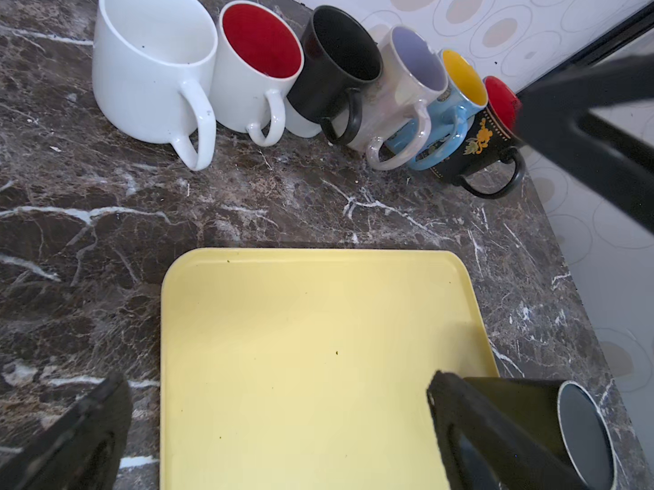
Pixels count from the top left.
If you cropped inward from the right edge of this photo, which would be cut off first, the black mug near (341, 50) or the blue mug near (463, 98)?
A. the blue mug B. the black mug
A.
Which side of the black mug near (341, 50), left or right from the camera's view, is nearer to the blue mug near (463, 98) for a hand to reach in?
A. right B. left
A.
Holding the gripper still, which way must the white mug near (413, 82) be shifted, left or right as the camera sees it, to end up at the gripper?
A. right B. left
B.
